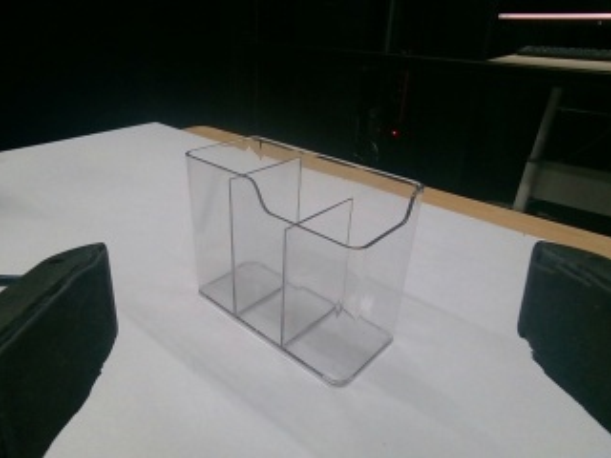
* **pixel of the organizer:** 304,258
